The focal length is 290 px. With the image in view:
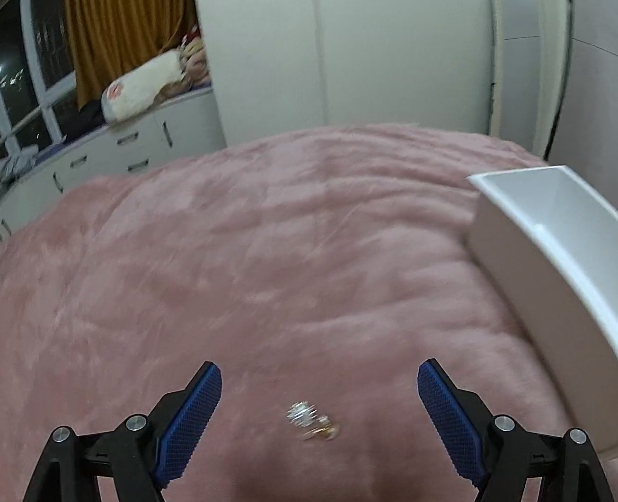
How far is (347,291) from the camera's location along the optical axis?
0.280m

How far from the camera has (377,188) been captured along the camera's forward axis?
37.8 cm

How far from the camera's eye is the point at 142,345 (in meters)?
0.246

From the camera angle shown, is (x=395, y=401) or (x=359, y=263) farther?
(x=359, y=263)

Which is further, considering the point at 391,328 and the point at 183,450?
the point at 391,328

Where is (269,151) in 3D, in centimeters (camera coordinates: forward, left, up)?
(51.9, 7.4, 18.7)

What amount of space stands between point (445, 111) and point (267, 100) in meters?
0.808

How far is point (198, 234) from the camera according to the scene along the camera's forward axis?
36.4 cm

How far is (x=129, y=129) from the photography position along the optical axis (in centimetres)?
115.7

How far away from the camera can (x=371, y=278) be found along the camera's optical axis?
288 millimetres

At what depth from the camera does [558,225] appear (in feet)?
0.941

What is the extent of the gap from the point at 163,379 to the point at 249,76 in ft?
3.246

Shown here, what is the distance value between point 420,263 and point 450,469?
0.673 ft

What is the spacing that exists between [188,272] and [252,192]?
160 mm

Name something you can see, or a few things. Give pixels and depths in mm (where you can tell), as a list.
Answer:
- pillow [144, 85]: 1023 mm
- pink blanket [267, 255]: 325 mm
- white box [598, 283]

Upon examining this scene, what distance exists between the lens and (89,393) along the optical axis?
199 millimetres

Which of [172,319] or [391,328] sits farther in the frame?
[172,319]

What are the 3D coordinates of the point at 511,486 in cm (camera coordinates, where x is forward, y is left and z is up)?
(3.8, -4.8, -5.3)
